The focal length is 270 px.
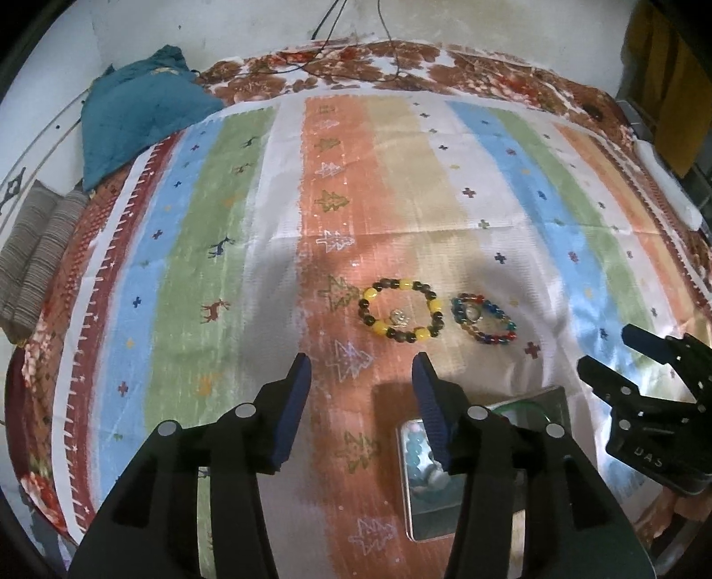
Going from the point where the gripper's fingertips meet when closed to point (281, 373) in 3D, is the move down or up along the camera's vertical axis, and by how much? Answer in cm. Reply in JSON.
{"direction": "down", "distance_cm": 3.6}

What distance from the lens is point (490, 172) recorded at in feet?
1.209

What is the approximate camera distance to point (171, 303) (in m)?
0.265

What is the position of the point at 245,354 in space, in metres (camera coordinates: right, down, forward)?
(-0.109, 0.058, 0.239)

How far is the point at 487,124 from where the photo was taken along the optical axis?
0.449 meters

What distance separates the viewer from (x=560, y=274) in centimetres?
28.3

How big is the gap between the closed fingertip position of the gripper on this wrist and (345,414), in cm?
10.8

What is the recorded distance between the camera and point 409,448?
0.198m

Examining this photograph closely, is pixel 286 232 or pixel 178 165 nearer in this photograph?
pixel 286 232

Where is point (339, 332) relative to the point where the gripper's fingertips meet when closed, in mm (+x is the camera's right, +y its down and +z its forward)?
(-20, 0, 120)

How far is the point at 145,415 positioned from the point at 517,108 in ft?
3.149

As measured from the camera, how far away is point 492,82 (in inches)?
21.95

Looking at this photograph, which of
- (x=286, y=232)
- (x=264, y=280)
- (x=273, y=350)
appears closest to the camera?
(x=273, y=350)

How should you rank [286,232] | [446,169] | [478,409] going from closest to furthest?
[478,409] → [286,232] → [446,169]

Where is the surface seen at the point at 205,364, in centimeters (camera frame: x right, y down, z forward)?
(-15.4, 7.0, 23.4)

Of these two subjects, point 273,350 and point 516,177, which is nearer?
point 273,350

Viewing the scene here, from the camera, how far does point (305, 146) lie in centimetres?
38.7

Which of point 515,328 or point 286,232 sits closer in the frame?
point 515,328

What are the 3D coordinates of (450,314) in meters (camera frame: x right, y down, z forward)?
(0.089, 0.021, 0.263)

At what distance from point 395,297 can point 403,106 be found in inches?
17.09

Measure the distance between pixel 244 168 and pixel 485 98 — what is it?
61.9 cm

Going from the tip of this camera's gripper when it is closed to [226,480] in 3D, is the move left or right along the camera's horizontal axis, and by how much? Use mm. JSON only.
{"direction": "left", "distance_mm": 32}

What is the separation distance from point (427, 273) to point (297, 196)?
0.626 feet

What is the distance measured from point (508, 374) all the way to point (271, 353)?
0.752 feet

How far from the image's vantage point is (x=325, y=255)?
290 mm

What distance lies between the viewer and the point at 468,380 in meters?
0.232

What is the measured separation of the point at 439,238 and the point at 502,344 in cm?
14.0
